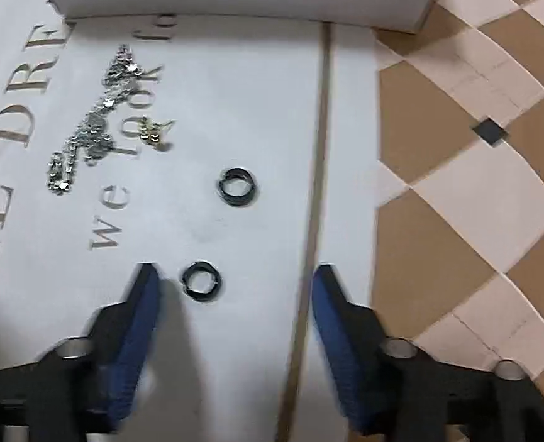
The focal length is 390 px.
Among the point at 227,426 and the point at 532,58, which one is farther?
the point at 532,58

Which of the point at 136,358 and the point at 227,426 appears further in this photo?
the point at 227,426

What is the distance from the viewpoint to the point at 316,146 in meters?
0.143

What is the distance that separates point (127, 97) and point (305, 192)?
82 millimetres

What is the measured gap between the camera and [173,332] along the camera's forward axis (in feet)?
0.416

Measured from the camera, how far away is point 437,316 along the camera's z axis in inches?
5.08

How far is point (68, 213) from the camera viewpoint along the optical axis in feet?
0.443

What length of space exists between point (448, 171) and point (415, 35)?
0.067m

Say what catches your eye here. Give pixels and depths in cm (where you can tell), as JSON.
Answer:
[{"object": "silver chain", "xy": [96, 130]}, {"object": "small black ring", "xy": [202, 283]}, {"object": "bench", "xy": [521, 124], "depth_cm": 14.7}]

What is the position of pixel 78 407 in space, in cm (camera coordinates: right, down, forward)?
(-3.7, 3.8, 6.4)

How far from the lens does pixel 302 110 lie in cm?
14.6

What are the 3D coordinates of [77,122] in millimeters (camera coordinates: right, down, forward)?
(-81, -40, 143)

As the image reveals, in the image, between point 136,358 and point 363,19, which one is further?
point 363,19

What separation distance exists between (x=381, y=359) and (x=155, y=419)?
8.5 cm

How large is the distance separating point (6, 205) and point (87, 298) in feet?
0.182

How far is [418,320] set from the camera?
0.423ft

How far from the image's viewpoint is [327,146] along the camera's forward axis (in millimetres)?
143

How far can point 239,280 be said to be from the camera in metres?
0.131
